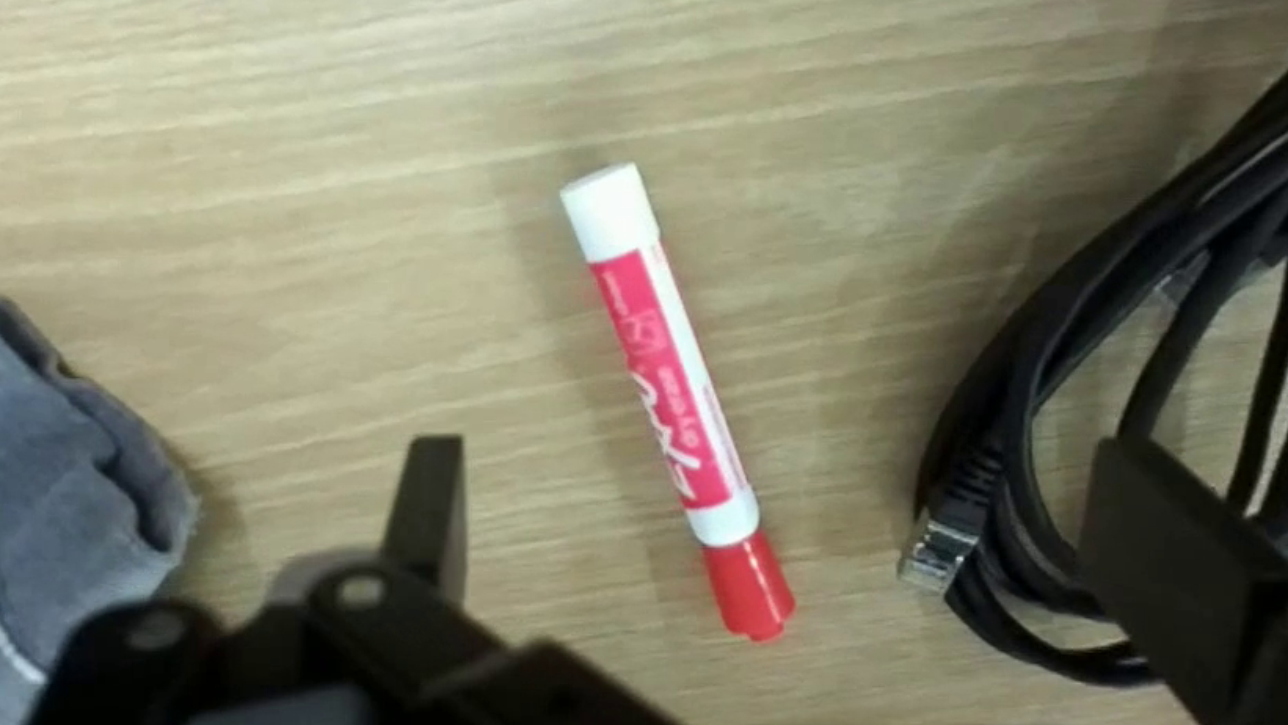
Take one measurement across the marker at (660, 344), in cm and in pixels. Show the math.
Real size: about 12.2 cm
Endpoints: (595, 174), (773, 638)
Apparent size = sqrt((773 - 595)^2 + (638 - 174)^2) = 497 px
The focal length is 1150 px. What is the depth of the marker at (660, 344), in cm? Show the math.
Distance = focal length * real size / apparent size = 1150 * 12.2 / 497 = 28.2 cm
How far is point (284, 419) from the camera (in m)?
0.286
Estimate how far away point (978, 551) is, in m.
0.280
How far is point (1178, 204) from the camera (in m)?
0.238
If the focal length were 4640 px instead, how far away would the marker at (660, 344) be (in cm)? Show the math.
Distance = focal length * real size / apparent size = 4640 * 12.2 / 497 = 113.9 cm
